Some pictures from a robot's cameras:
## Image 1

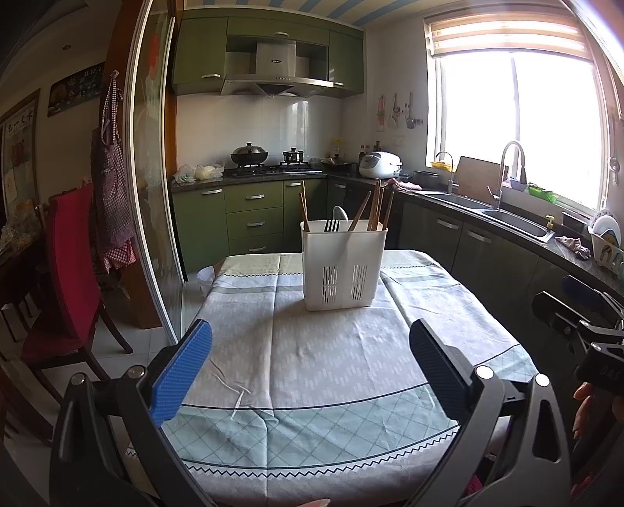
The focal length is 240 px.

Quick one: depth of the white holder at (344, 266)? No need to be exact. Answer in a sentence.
From the lens, the white holder at (344, 266) is about 0.40 m away.
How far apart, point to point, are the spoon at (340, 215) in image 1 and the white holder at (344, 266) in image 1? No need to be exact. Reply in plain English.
Straight-line distance, the spoon at (340, 215) in image 1 to the white holder at (344, 266) in image 1: 0.09 m.
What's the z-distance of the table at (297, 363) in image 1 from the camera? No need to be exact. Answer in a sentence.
The scene depth at the table at (297, 363) in image 1 is 0.33 m.
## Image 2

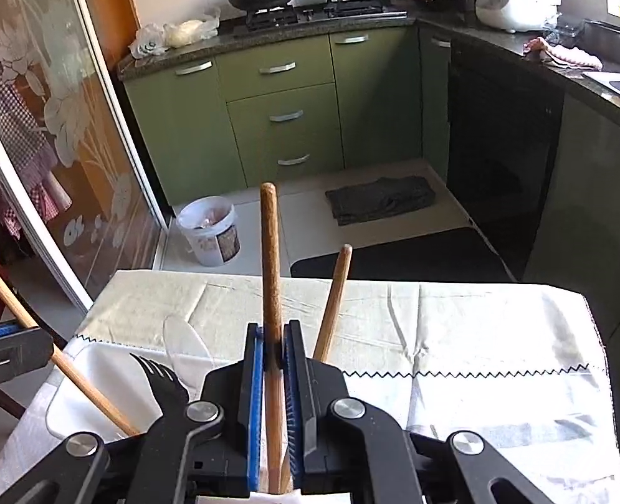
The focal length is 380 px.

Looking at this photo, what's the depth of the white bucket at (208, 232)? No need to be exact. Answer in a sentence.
The white bucket at (208, 232) has a depth from the camera of 1.44 m.
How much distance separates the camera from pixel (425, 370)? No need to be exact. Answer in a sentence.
The distance from the camera to pixel (425, 370) is 0.33 m.
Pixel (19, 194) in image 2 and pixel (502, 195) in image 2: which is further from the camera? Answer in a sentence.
For pixel (19, 194) in image 2 versus pixel (502, 195) in image 2, the deeper object is pixel (502, 195) in image 2.
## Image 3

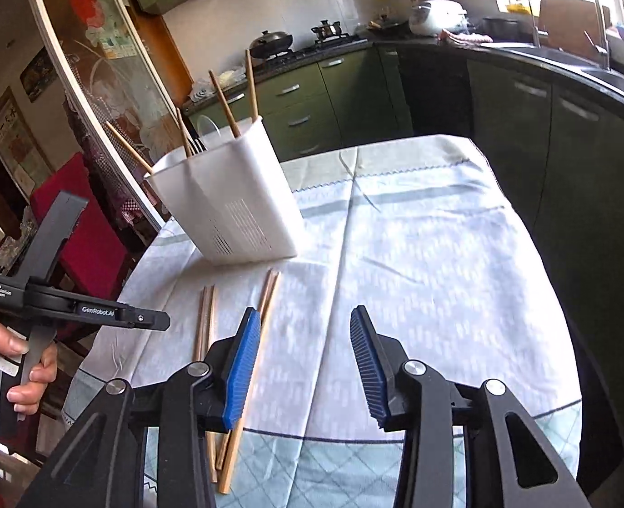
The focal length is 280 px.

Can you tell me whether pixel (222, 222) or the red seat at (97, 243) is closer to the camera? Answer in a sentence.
Of the two, pixel (222, 222) and the red seat at (97, 243), the one nearest the camera is pixel (222, 222).
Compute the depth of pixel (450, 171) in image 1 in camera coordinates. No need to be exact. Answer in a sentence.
From the lens, pixel (450, 171) in image 1 is about 1.43 m away.
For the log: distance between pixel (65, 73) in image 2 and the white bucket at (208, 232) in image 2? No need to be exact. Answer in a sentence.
The segment joining pixel (65, 73) in image 2 and the white bucket at (208, 232) in image 2 has a length of 0.80 m.
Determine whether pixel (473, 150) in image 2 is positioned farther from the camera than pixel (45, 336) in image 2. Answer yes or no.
yes
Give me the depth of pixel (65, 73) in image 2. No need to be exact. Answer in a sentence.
Looking through the camera, pixel (65, 73) in image 2 is about 0.94 m away.
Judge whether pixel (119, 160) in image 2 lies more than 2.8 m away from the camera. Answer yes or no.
no
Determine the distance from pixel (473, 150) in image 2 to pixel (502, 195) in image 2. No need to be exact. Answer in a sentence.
Between pixel (473, 150) in image 2 and pixel (502, 195) in image 2, the distance is 0.22 m.
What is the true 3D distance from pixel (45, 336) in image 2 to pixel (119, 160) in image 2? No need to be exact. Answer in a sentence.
Pixel (45, 336) in image 2 and pixel (119, 160) in image 2 are 1.42 m apart.
